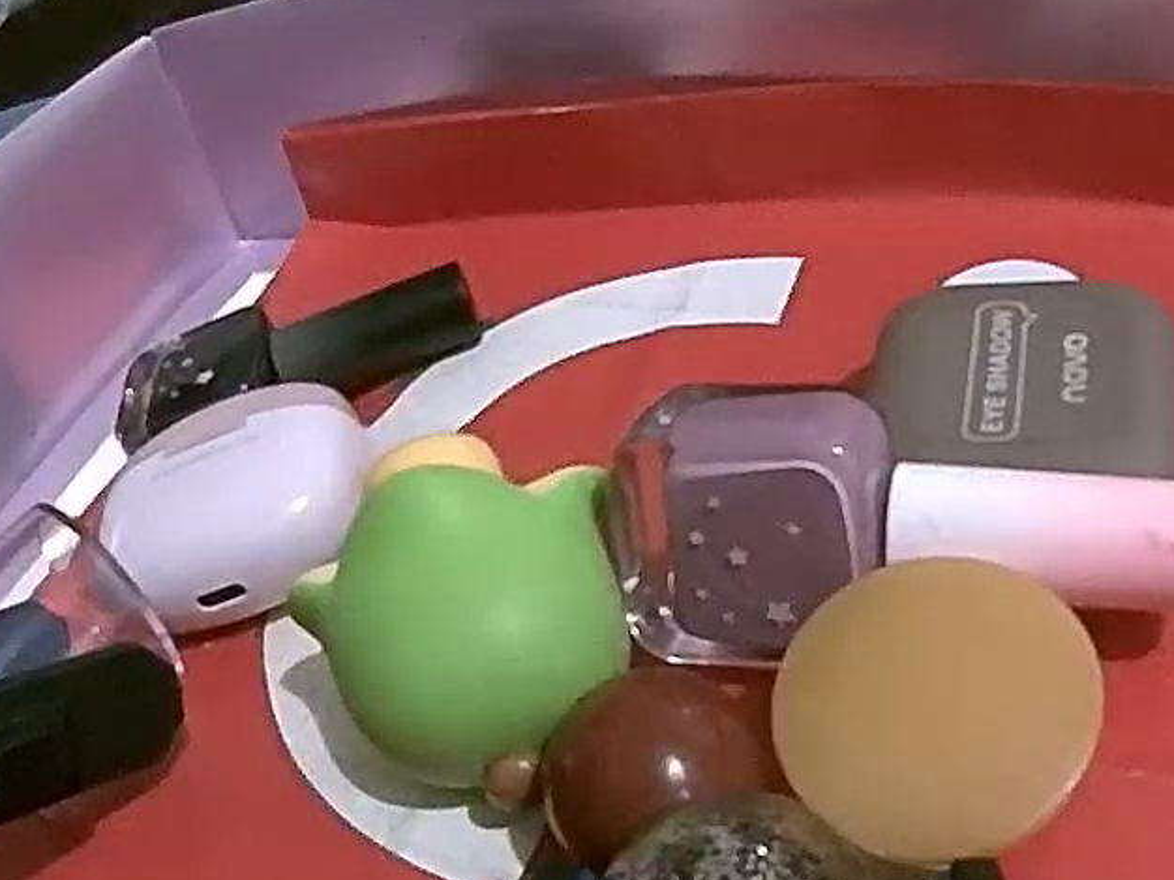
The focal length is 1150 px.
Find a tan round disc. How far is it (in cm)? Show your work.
Position in the image: (940, 702)
Edge pixels: (773, 712), (1101, 712)
Size in the image = 1101 - 773 = 328 px
True size ≈ 3.7 cm
Depth = focal length · true size / size in the image = 1150 · 3.7 / 328 = 13.0 cm
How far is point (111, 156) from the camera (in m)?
0.236
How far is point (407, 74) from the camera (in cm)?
23.2
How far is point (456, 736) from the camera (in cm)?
13.8
